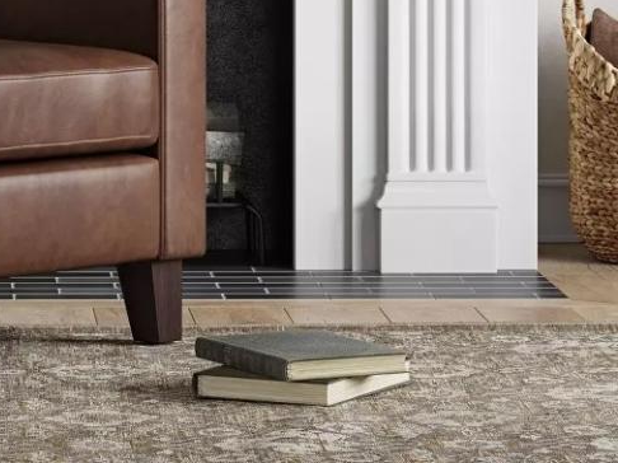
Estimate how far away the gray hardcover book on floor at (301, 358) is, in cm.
513.3
